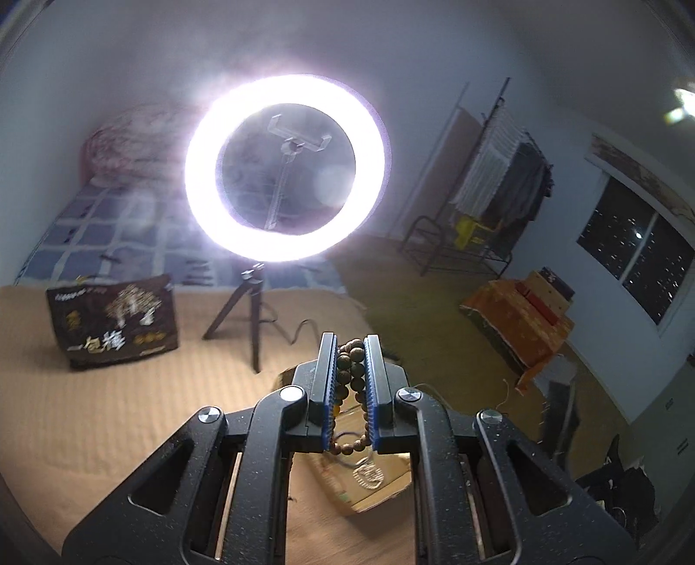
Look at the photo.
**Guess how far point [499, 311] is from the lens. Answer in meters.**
1.503 metres.

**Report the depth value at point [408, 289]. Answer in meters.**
1.717 metres.

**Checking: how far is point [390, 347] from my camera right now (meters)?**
1.170 metres.

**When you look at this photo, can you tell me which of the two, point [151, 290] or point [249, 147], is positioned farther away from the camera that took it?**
Point [249, 147].

